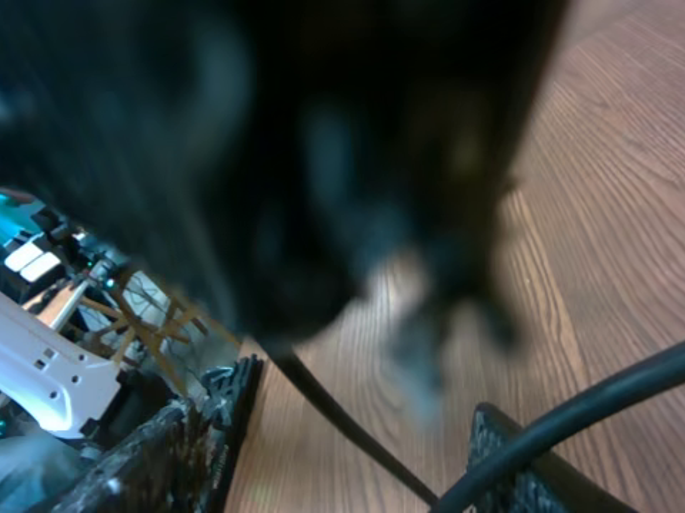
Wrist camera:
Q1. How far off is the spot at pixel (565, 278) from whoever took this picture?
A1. 40.5 cm.

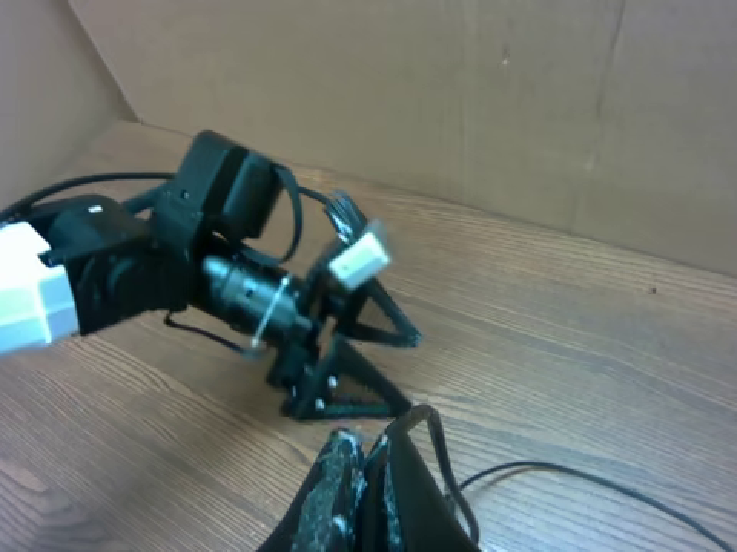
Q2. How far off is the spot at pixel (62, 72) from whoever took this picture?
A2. 88.6 cm.

